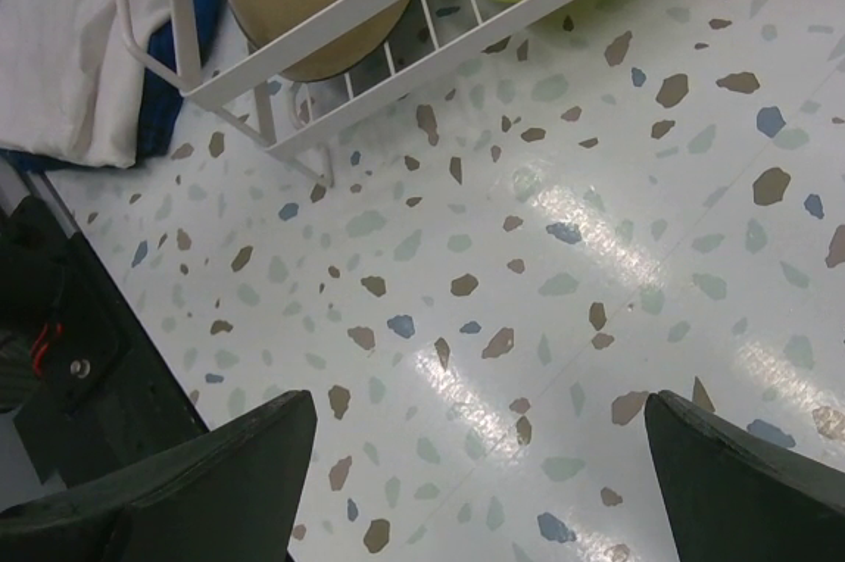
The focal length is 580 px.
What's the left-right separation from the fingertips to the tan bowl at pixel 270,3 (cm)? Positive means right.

-10

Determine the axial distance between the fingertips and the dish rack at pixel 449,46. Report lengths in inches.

8

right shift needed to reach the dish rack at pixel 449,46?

no

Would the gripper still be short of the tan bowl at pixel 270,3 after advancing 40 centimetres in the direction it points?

no

